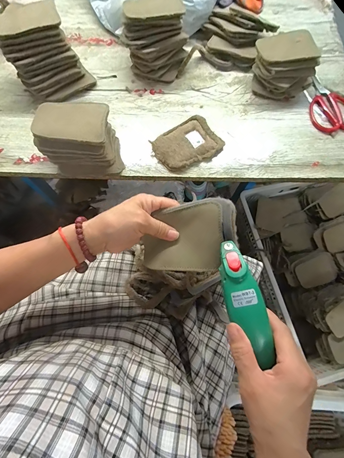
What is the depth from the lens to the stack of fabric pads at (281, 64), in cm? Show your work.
Edge pixels: (287, 32), (287, 100)
True size across the line of sight ≈ 14.5 cm
Size in pixels = 100 - 32 = 68 px
Focal length ≈ 240 px
Distance = focal length * true size / size in pixels = 240 * 14.5 / 68 = 51.2 cm
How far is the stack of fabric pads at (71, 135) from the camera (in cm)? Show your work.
Edge pixels: (33, 141), (119, 141)
True size across the line of sight ≈ 15.3 cm
Size in pixels = 119 - 33 = 86 px
Distance = focal length * true size / size in pixels = 240 * 15.3 / 86 = 42.7 cm
